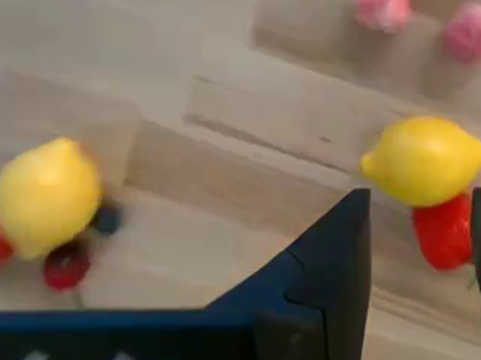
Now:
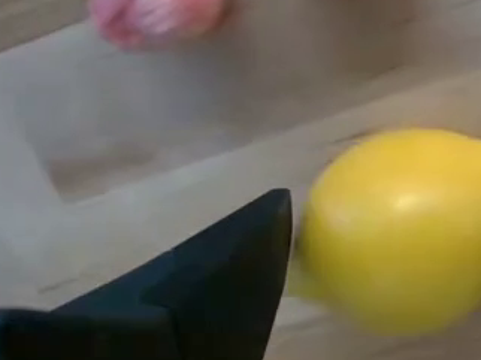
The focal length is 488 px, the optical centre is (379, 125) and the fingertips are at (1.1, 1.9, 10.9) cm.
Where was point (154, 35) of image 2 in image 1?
[381, 25]
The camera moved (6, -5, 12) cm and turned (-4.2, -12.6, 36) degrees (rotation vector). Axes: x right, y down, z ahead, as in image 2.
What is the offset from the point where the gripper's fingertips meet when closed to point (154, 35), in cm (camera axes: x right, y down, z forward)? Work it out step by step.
Match in image 1: (381, 25)
Lens distortion: small
Without the rotation = (381, 25) rotated by (4.2, 12.6, -36) degrees = (411, -27)
Disparity in x = 411 - 154 = 257 px
Pixels from centre = 411 - 379 = 32 px
Depth = (focal length * move right - pixels from centre * move ahead) / disparity = (488 * 6 - 32 * 12) / 257 = (2928 - 384) / 257 = 2544 / 257 = 9.9 cm
Right of the camera = (x - centre x) * depth / focal length = (154 - 379) * 9.9 / 488 = -4.6 cm
Down from the camera = (y - centre y) * depth / focal length = (35 - 125) * 9.9 / 488 = -1.8 cm
From the fingertips = (right, down, depth) - fingertips = (-4.6, -1.8, 9.9) - (1.1, 1.9, 10.9) = (-5.7, -3.7, -1.0) cm
Between the fingers? no
